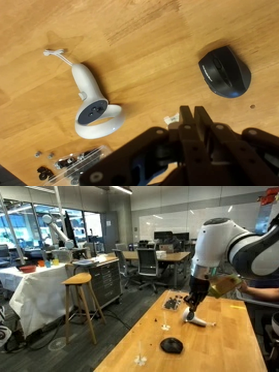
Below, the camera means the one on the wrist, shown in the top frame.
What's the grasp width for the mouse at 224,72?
0.066m

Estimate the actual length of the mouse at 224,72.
0.094m

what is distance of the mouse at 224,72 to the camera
0.315m

